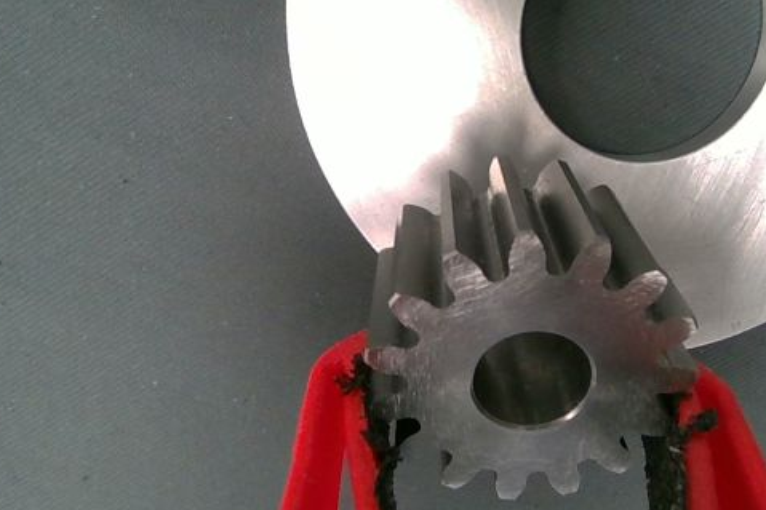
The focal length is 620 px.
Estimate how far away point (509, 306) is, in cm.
7.5
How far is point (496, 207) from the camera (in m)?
0.086
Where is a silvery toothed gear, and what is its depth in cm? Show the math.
Location: (530, 326)
Endpoints: (389, 418), (646, 250)
Span in pixels = √((646 - 389)² + (418 - 250)²) = 307 px
True span ≈ 3.9 cm
Depth = focal length · true span / span in pixels = 620 · 3.9 / 307 = 7.9 cm
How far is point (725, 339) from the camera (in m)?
0.141
